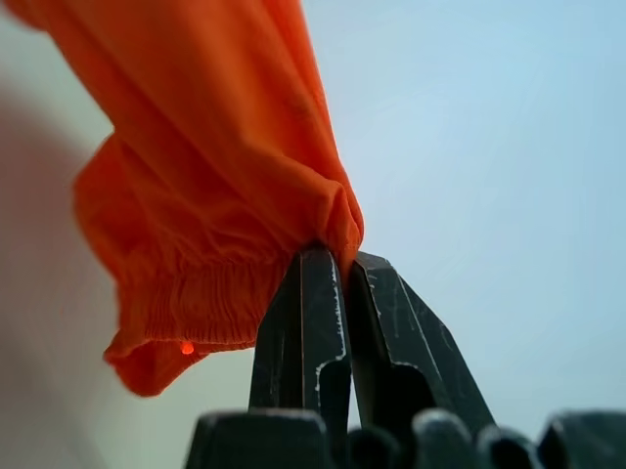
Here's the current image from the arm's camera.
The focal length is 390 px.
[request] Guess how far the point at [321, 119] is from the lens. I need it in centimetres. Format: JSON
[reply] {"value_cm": 9.6}
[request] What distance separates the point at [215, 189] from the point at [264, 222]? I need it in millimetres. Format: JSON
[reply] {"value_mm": 20}
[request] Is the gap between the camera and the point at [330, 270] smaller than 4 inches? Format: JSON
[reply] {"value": true}
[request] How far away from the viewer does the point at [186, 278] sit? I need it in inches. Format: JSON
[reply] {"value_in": 5.2}
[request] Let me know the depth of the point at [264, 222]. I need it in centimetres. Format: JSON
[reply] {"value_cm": 9.7}
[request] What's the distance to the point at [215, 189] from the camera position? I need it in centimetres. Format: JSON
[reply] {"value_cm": 10.7}
